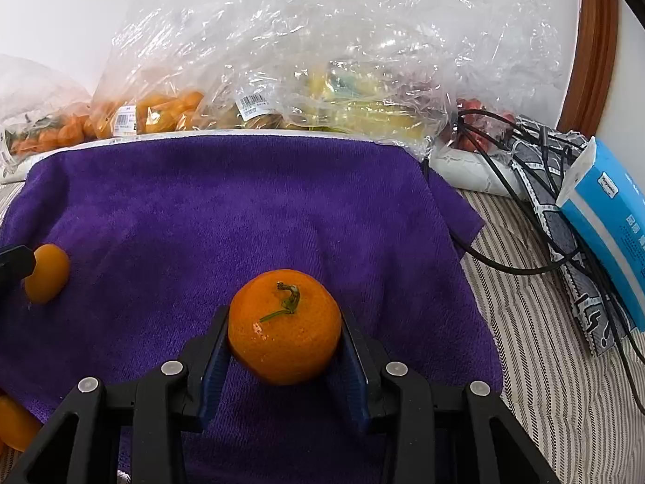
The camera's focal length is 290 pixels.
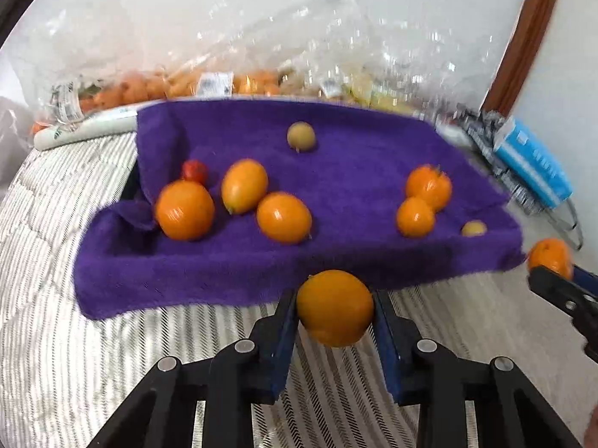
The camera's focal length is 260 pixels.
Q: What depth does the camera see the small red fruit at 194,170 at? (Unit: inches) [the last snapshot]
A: Close to 6.9 inches.
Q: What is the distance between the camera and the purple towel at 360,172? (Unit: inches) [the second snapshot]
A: Its depth is about 10.1 inches.
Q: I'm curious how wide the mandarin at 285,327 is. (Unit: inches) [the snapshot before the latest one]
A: roughly 1.7 inches
